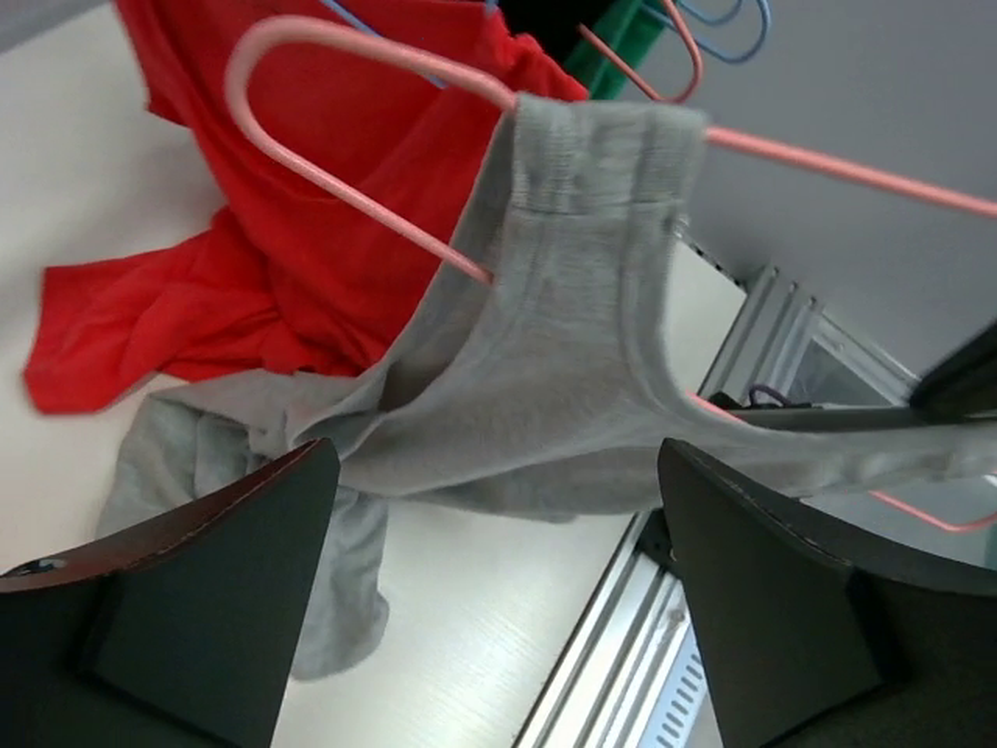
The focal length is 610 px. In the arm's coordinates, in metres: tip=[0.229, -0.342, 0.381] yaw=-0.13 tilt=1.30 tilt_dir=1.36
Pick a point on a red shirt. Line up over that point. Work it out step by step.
Red shirt: at (156, 310)
Spot straight below the gripper: (362, 582)
Gap right in the picture ≈ -0.176 m
Gap up in the picture ≈ 0.191 m
Picture right, in the arm's axes = (cos(yaw), sin(yaw)) = (cos(-0.13), sin(-0.13)) = (0.992, -0.130)
Picture up, in the arm's axes = (-sin(yaw), cos(yaw)) = (0.130, 0.992)
Move = gap right × picture right + gap up × picture up = -0.176 × (0.992, -0.130) + 0.191 × (0.130, 0.992) = (-0.150, 0.212) m
New position = tip + move = (0.229, -0.342) + (-0.150, 0.212) = (0.079, -0.130) m
Distance to move = √((-0.150)² + 0.212²) = 0.260 m
Already lined up (within 0.02 m)? 0.260 ≥ 0.02, so no
